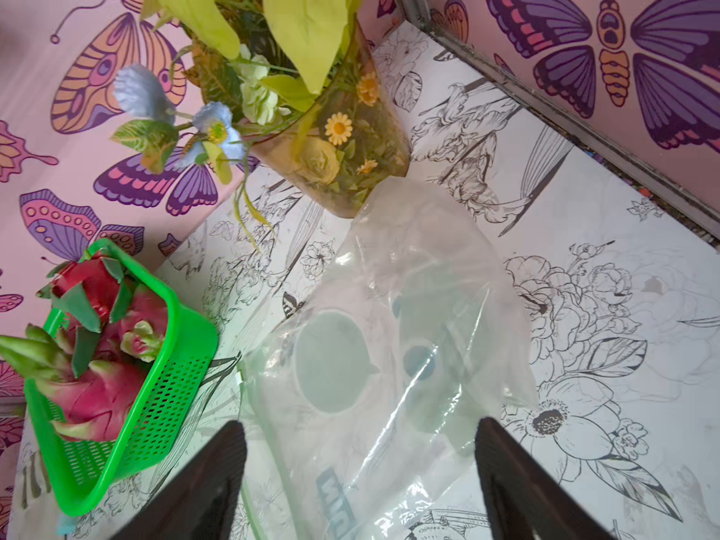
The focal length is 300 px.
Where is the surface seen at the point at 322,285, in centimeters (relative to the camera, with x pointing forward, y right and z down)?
(39.4, -4.9, 1.8)

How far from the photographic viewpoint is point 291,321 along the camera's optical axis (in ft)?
1.32

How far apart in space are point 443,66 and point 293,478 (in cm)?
50.7

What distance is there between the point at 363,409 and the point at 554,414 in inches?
6.78

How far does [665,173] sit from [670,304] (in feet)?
0.42

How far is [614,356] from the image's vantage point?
0.24m

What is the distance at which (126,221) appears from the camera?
552 millimetres

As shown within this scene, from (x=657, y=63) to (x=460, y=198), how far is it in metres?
0.17

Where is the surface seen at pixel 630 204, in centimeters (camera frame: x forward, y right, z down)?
(25.8, 23.0, -5.2)

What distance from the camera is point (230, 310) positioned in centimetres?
46.6

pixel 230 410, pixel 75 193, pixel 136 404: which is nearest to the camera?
pixel 136 404

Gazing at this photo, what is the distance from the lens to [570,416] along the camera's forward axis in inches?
9.43

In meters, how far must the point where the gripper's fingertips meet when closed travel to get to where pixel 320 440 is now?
0.27

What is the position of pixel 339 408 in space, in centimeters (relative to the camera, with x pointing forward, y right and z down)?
(33.4, -2.2, 14.1)

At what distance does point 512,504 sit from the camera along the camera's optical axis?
0.08m

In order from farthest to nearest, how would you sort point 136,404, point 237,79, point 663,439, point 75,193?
point 75,193 → point 136,404 → point 237,79 → point 663,439

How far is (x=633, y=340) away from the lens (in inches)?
9.21

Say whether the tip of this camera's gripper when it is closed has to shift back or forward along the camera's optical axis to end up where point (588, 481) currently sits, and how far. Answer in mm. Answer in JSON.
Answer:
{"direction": "forward", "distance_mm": 128}

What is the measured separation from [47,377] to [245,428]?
283 mm

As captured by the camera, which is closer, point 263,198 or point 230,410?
point 230,410

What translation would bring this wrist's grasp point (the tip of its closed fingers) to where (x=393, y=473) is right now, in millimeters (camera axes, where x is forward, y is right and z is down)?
(194, 31, 130)

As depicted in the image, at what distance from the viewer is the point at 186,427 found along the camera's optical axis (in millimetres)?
438

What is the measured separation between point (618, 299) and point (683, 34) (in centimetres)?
17.3

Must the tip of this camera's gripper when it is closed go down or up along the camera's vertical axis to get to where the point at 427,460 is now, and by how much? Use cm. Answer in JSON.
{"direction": "down", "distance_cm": 11.2}

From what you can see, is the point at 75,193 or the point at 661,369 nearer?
the point at 661,369

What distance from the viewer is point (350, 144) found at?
29.5cm

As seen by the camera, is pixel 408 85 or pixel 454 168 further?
pixel 408 85
